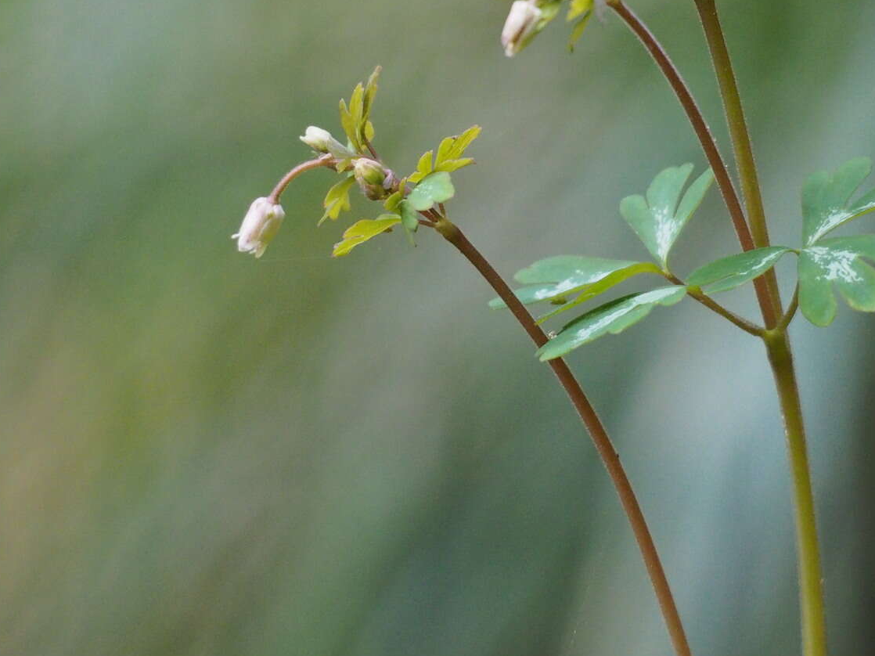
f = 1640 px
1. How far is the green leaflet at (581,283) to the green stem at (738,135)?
1.0 inches
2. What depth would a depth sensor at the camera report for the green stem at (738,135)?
6.0 inches
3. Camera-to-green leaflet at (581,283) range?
6.6 inches
